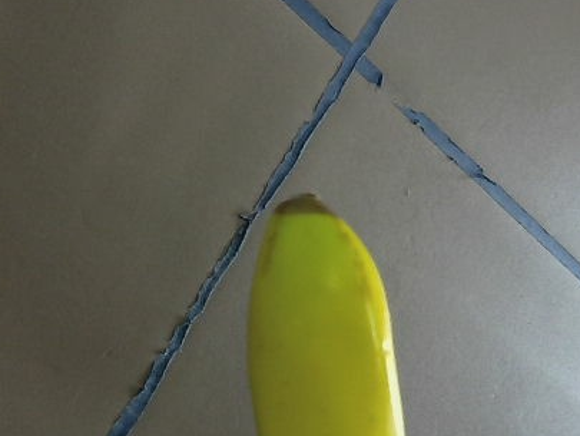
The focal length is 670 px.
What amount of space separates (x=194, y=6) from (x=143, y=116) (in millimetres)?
60

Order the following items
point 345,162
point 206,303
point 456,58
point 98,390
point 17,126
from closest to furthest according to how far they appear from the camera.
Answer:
point 17,126, point 98,390, point 206,303, point 345,162, point 456,58

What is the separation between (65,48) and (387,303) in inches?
9.20

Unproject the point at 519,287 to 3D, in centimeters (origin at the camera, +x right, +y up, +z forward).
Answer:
(16.0, -4.8, 46.5)

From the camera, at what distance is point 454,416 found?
0.449 m

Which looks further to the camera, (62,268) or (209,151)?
(209,151)

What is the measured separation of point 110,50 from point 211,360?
165 mm

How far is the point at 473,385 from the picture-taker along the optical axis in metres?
0.454

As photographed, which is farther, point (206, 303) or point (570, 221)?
point (570, 221)

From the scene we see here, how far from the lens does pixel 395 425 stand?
13.5 centimetres

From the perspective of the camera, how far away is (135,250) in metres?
0.327

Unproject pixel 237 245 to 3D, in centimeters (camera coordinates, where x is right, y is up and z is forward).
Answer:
(-2.8, -1.5, 35.4)

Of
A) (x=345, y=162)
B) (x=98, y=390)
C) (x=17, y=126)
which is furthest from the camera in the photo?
(x=345, y=162)

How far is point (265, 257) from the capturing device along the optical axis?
5.67 inches

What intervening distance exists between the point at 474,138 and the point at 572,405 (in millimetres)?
230

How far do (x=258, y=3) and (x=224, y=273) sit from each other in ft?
0.465

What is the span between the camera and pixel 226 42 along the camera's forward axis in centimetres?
33.6

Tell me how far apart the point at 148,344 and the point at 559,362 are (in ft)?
1.038

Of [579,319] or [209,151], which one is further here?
[579,319]

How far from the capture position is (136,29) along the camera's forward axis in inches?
12.33

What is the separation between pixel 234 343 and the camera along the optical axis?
360 mm

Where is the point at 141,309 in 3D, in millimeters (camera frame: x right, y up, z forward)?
(-74, -45, 332)

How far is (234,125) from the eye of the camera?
1.128 ft
